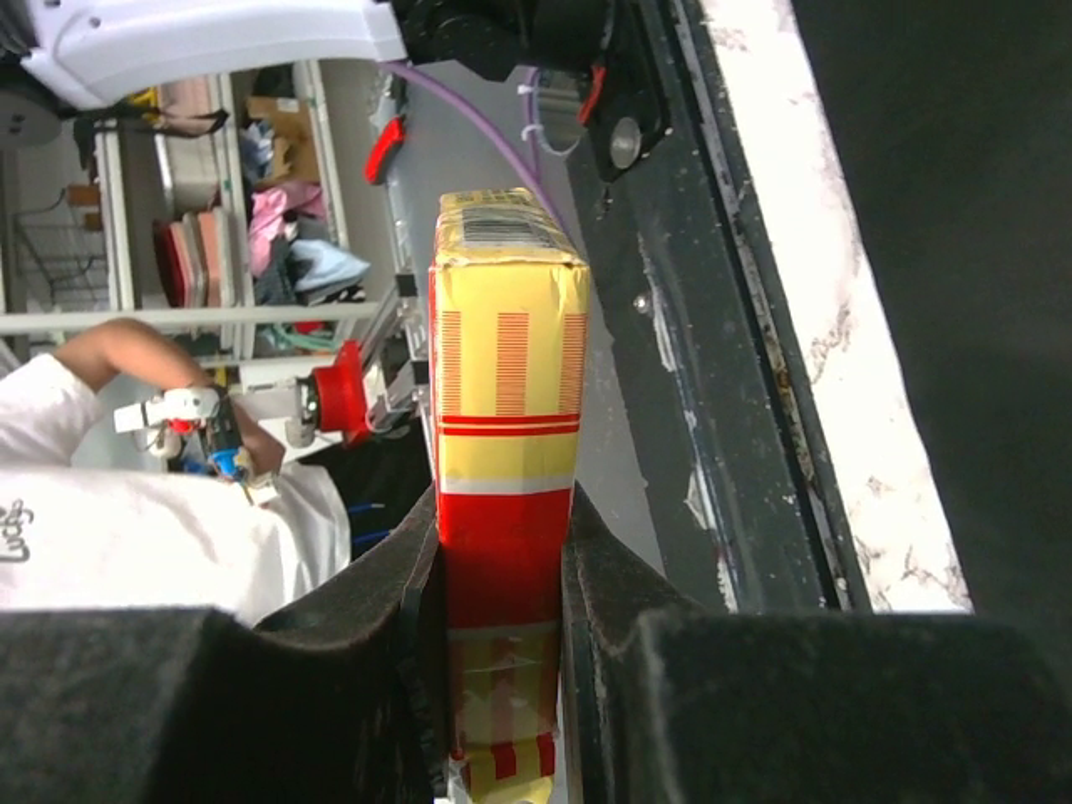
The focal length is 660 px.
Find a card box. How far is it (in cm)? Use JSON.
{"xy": [503, 402], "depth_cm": 8.8}
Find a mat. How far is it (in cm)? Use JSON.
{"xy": [955, 168], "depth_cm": 24.5}
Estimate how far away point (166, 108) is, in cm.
201.1
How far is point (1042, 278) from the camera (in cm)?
22.4
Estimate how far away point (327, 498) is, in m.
0.99
